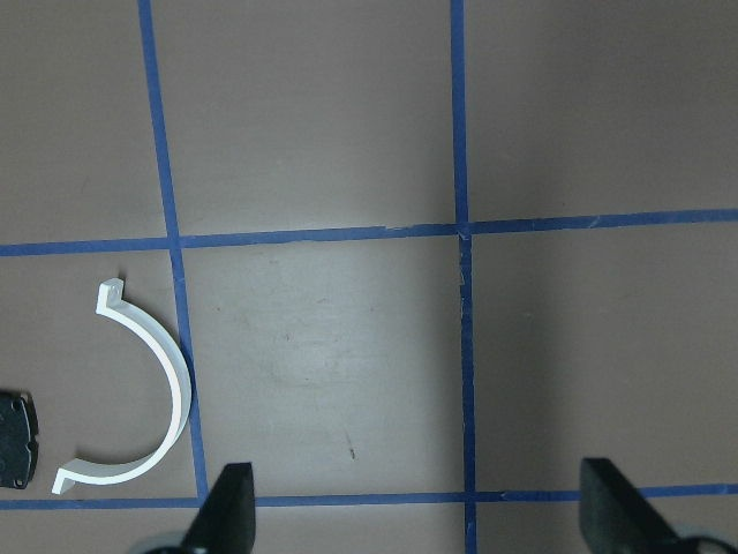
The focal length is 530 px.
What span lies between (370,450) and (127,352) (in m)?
0.230

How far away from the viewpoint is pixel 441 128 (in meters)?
0.419

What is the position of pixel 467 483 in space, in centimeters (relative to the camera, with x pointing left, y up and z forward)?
(-8.5, -18.0, 47.4)

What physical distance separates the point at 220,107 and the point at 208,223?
0.304ft

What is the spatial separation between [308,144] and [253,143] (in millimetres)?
45

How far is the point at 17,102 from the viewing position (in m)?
0.431

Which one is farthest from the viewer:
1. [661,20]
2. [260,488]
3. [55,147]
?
[260,488]

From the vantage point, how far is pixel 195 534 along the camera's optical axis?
111 mm

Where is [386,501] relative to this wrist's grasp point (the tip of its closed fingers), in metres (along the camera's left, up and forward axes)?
(-0.001, -0.142, 0.320)

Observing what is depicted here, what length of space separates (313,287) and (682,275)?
0.985ft

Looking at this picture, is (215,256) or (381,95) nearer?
(381,95)

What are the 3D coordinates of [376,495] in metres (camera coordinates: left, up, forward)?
(-0.004, -0.194, 0.480)

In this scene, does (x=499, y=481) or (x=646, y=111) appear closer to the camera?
(x=646, y=111)

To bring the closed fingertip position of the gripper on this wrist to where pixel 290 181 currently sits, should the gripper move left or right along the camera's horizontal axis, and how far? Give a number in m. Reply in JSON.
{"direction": "left", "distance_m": 0.079}

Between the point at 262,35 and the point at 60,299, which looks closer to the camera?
the point at 262,35

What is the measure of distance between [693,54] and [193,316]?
44.6 centimetres

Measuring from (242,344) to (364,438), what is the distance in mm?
135

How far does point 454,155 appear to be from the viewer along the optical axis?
0.422m

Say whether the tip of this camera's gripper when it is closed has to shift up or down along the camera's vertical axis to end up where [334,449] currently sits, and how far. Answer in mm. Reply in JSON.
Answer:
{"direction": "down", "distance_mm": 93}

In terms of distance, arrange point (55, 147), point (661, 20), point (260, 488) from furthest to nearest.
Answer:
point (260, 488) > point (55, 147) > point (661, 20)

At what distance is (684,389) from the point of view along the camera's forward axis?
1.471ft

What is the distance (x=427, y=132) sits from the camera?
0.420m

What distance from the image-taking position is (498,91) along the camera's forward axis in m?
0.412

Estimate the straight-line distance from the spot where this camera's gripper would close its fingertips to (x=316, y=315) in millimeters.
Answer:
299

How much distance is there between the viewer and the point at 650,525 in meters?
0.111

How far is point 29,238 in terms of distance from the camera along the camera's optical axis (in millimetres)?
452

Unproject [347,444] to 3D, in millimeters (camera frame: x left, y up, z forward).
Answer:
(22, -146, 472)
